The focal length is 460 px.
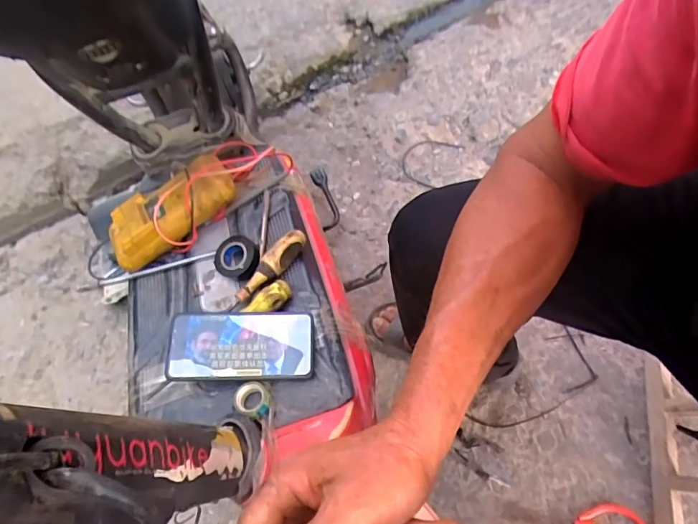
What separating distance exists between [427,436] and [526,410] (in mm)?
587

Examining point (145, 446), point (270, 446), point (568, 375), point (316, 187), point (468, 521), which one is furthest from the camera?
point (316, 187)

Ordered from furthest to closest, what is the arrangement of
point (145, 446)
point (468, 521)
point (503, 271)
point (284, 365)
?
1. point (468, 521)
2. point (284, 365)
3. point (503, 271)
4. point (145, 446)

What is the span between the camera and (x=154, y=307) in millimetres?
601

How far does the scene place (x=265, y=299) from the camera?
55.1 centimetres

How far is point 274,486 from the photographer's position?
0.907 ft

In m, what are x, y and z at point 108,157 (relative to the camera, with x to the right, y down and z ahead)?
(-0.756, -0.328, 1.443)

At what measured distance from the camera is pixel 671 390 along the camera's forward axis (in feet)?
2.421

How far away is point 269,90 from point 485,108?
0.652 m

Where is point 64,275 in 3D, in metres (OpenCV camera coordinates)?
(-0.740, 0.034, 1.191)

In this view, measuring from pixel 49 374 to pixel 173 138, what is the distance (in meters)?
0.680

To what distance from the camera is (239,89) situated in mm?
1079

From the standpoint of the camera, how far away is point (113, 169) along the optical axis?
4.600 feet

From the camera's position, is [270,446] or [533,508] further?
[533,508]

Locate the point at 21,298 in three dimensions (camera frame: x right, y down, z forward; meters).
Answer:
(-0.823, 0.093, 1.153)

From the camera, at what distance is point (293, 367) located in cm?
51.7

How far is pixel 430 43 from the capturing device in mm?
1327

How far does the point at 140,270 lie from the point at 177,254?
52mm

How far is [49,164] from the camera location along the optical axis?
1475 mm

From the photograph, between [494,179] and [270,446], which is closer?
[494,179]

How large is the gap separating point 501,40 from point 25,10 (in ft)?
4.090

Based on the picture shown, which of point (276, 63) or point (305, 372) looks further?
point (276, 63)

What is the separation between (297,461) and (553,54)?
1.332 metres
